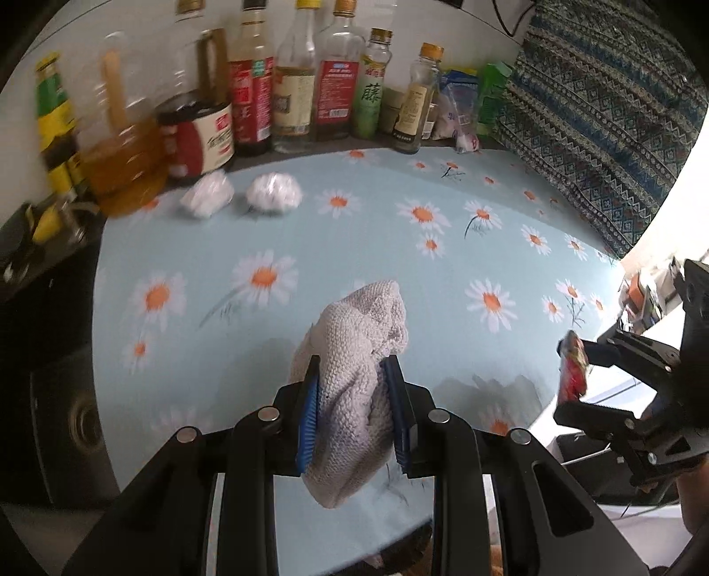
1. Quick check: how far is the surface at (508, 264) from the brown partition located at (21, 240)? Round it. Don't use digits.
not in view
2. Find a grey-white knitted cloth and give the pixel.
(355, 355)
